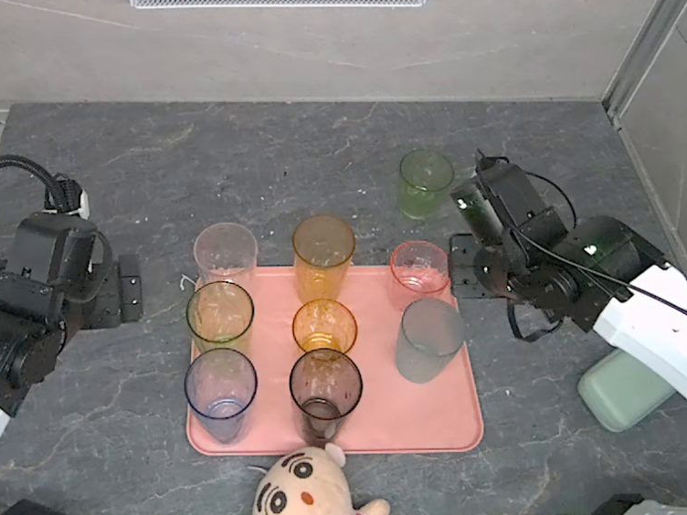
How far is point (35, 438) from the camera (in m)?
0.856
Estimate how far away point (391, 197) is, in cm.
110.1
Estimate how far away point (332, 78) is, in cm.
123.3
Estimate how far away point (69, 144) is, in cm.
118.0
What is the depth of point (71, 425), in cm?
86.2
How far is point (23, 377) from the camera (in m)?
0.484
